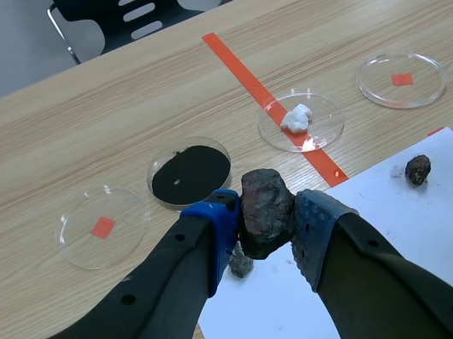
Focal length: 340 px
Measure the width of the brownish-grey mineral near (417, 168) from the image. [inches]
roughly 0.9 inches
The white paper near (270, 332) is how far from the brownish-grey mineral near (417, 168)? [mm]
roughly 187 millimeters
